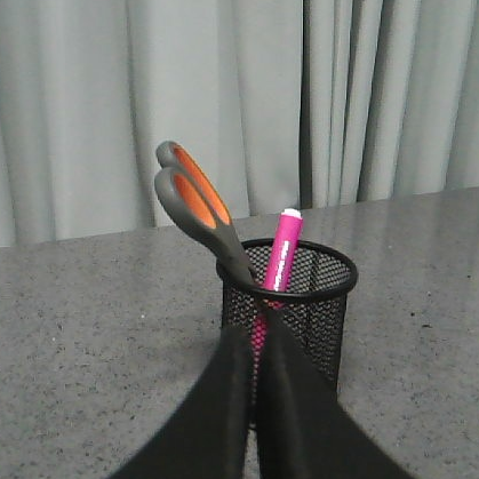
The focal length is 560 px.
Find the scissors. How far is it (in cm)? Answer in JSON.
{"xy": [190, 199], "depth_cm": 30.6}
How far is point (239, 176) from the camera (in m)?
0.710
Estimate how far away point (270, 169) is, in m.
0.772
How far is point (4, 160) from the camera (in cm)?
56.5
